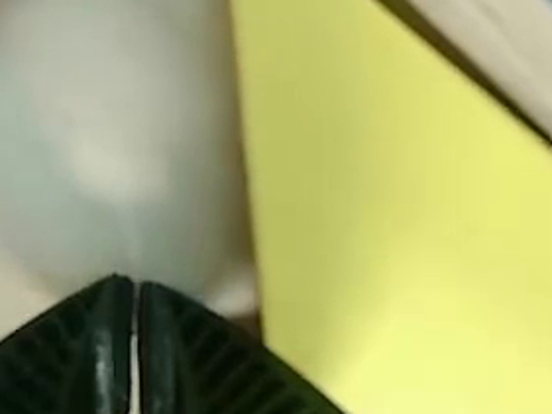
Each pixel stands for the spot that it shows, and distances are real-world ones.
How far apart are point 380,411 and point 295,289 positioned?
0.86 inches

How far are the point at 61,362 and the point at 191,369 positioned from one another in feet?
0.050

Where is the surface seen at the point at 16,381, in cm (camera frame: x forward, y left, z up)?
(9.8, 2.9, -1.9)

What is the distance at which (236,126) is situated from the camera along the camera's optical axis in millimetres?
107

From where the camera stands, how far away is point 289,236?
0.357 feet

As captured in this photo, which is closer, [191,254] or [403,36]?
[403,36]

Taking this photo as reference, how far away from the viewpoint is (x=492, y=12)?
96 mm

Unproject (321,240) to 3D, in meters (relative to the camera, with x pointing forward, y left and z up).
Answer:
(0.109, -0.005, -0.004)

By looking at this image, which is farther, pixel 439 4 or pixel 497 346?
pixel 497 346

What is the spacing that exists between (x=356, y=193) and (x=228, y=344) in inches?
0.94

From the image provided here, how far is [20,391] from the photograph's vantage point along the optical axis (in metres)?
0.097

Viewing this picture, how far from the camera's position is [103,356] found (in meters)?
0.108

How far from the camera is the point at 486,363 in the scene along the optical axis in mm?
117

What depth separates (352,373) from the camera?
11.8cm

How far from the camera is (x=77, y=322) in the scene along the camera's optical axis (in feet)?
0.358

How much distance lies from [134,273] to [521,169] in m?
0.050

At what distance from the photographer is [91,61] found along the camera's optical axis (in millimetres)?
101

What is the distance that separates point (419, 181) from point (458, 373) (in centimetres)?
2.9

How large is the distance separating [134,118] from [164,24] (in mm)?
13

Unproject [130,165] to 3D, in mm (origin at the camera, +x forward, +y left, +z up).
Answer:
(109, 18, 5)

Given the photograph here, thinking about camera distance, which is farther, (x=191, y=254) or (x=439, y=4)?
(x=191, y=254)
